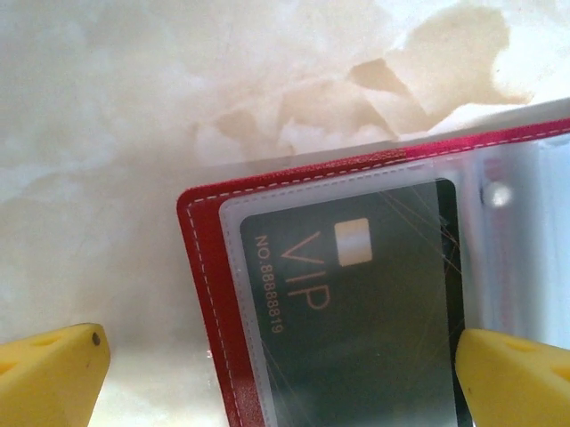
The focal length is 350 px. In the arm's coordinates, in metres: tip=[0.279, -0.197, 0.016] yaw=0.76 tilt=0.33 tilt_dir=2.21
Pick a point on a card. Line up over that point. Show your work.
Card: pixel (374, 311)
Going straight down, the gripper lands at: (282, 344)
Offset right in the image ≈ 0.022 m
Offset up in the image ≈ 0.010 m
Image right, in the arm's axes = (cos(yaw), sin(yaw)) = (cos(0.76), sin(0.76)) = (0.725, 0.689)
Image up, in the arm's axes = (-sin(yaw), cos(yaw)) = (-0.689, 0.725)
Move = offset right × image right + offset up × image up = 0.022 × (0.725, 0.689) + 0.010 × (-0.689, 0.725) = (0.009, 0.022) m
Target = tip + move = (0.279, -0.197) + (0.009, 0.022) = (0.288, -0.175) m
Distance to move = √(0.009² + 0.022²) = 0.024 m
Already lined up (within 0.02 m)? 0.024 ≥ 0.02, so no
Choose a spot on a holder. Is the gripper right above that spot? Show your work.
Holder: pixel (203, 285)
Going straight down, the gripper lands at: (282, 344)
Offset right in the image ≈ -0.020 m
Offset up in the image ≈ 0.018 m
Image right, in the arm's axes = (cos(yaw), sin(yaw)) = (cos(0.76), sin(0.76)) = (0.725, 0.689)
Image up, in the arm's axes = (-sin(yaw), cos(yaw)) = (-0.689, 0.725)
Move = offset right × image right + offset up × image up = -0.020 × (0.725, 0.689) + 0.018 × (-0.689, 0.725) = (-0.027, -0.001) m
Target = tip + move = (0.279, -0.197) + (-0.027, -0.001) = (0.252, -0.198) m
Distance to move = √((-0.027)² + (-0.001)²) = 0.027 m
Lined up (within 0.02 m)? 0.027 ≥ 0.02, so no
